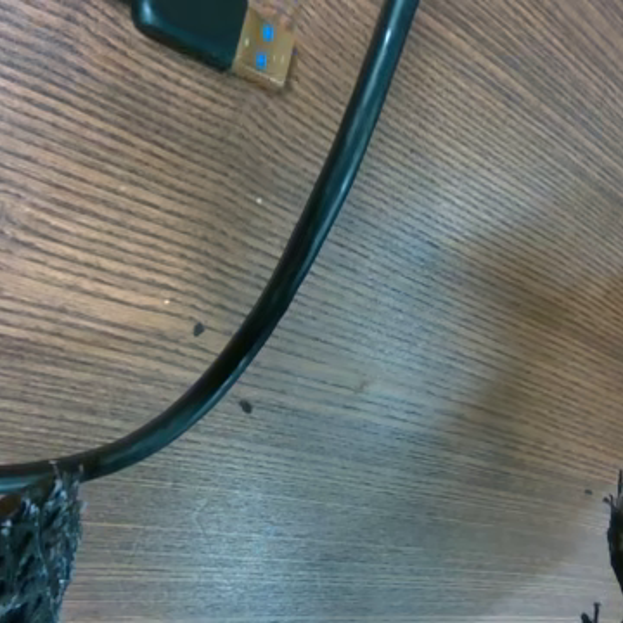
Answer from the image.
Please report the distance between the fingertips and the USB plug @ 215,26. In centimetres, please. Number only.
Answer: 10
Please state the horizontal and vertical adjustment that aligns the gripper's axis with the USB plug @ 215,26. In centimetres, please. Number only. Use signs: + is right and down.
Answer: -3, -7
